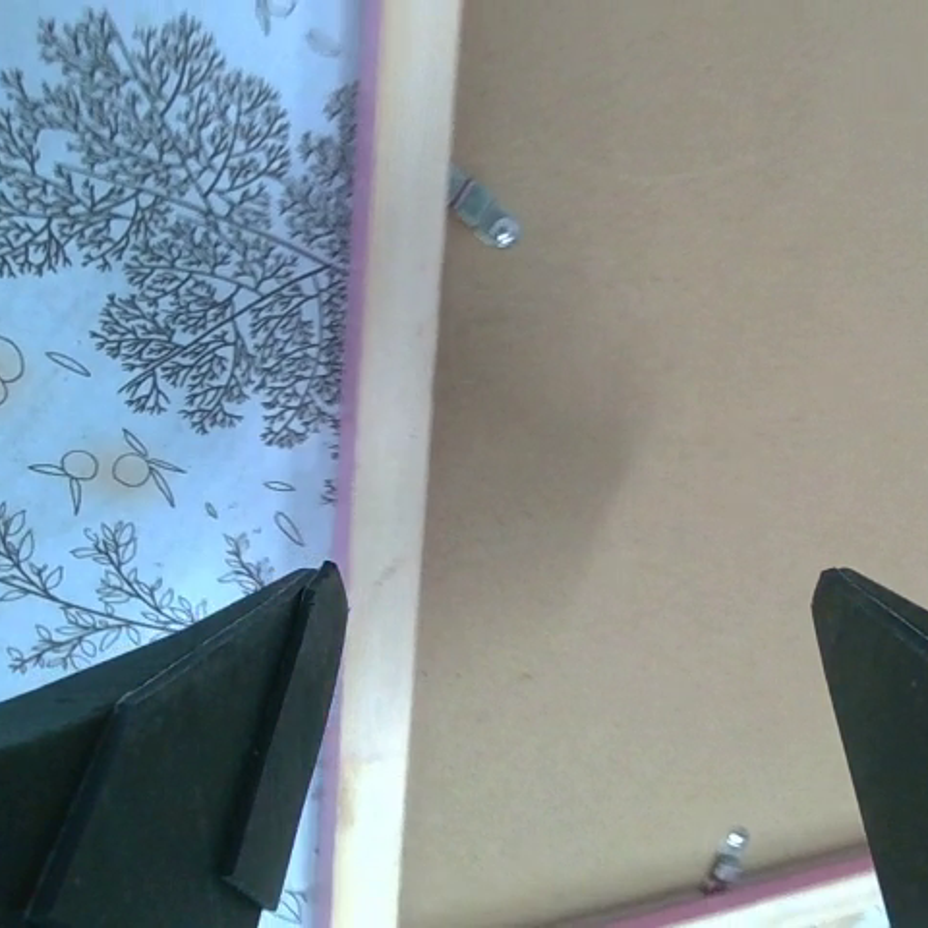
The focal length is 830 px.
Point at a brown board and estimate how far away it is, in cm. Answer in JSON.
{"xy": [913, 319], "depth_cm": 24.4}
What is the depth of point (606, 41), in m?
0.191
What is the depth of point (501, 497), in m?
0.200
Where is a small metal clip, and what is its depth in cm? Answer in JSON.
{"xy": [474, 203], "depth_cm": 18.2}
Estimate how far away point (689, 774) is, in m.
0.240
